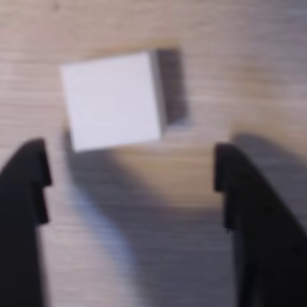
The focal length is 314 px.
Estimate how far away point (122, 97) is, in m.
0.117
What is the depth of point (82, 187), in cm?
14.2
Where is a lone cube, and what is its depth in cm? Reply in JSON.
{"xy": [112, 100], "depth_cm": 11.8}
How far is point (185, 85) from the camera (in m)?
0.136
